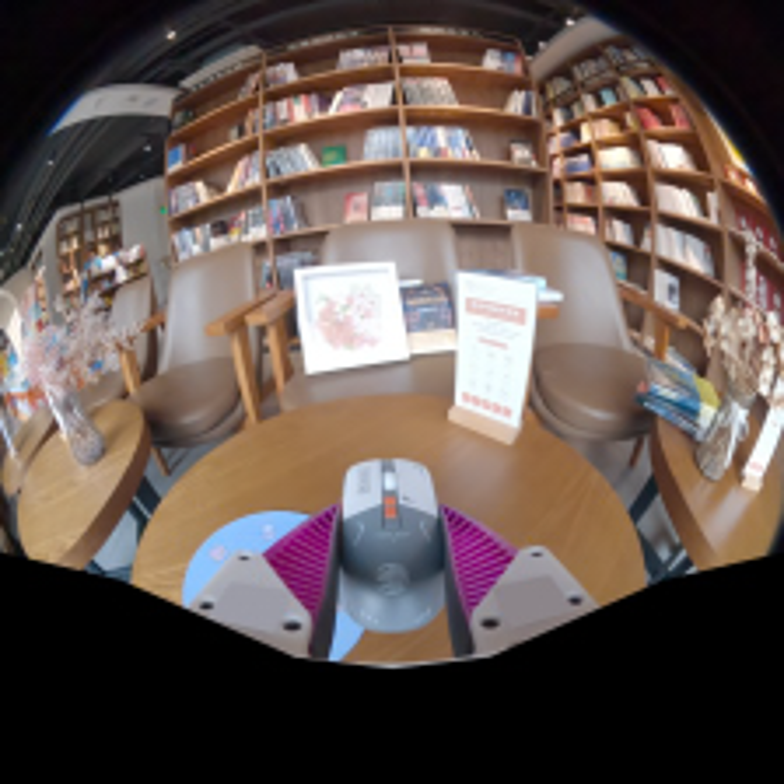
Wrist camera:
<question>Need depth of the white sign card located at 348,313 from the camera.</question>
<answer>821 millimetres</answer>
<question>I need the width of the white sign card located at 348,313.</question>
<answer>292 millimetres</answer>
